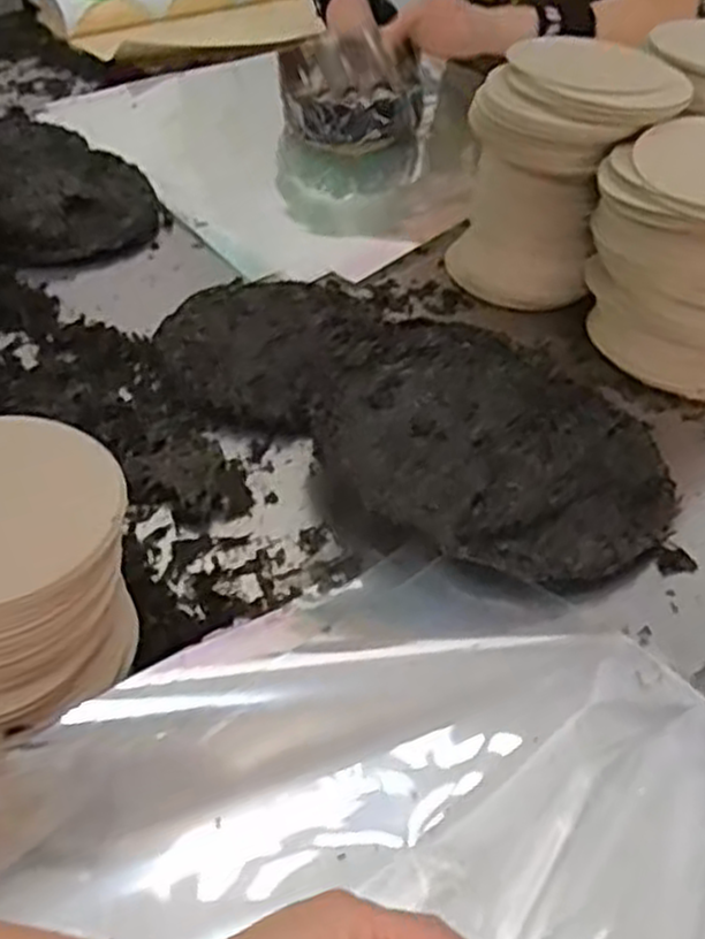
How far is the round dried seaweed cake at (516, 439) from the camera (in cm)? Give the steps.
Edges: (341, 374), (660, 546)
True size ≈ 26.7 cm
Apparent size = √((660 − 341)² + (546 − 374)²) = 362 px
Focal length ≈ 890 px
Depth = focal length × true size ÷ apparent size = 890 × 26.7 ÷ 362 = 65.6 cm
